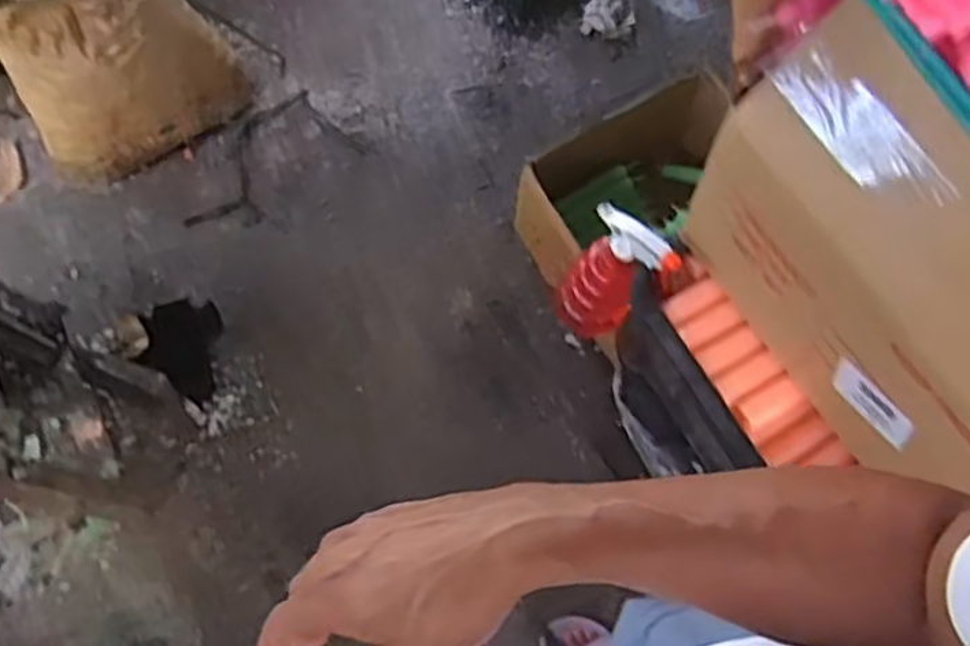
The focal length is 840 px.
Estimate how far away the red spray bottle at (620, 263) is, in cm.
87.2
